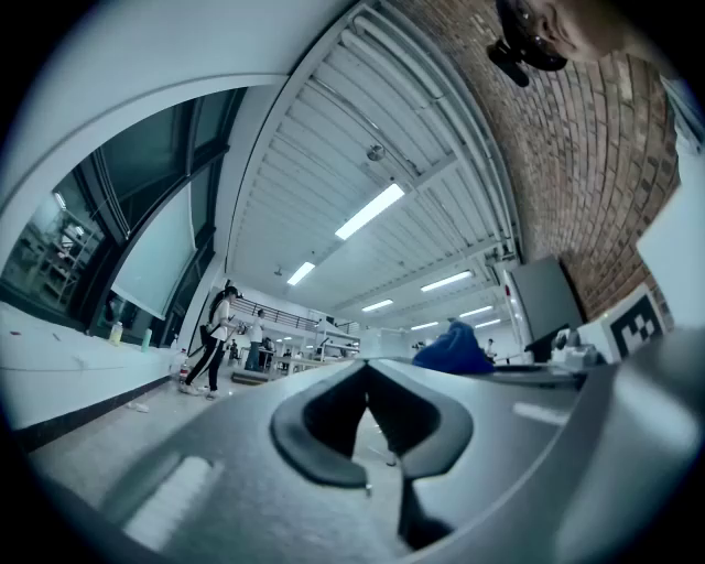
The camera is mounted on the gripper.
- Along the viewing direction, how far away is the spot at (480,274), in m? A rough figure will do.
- Roughly 3.64 m from the viewpoint.
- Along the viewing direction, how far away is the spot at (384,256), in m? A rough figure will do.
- Roughly 3.32 m from the viewpoint.
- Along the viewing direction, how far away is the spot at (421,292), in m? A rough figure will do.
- Roughly 4.47 m from the viewpoint.
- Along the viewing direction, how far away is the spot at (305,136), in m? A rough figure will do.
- Roughly 1.48 m from the viewpoint.
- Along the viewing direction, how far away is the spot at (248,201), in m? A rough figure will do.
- Roughly 2.20 m from the viewpoint.
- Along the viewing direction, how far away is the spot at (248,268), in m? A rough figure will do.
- Roughly 3.81 m from the viewpoint.
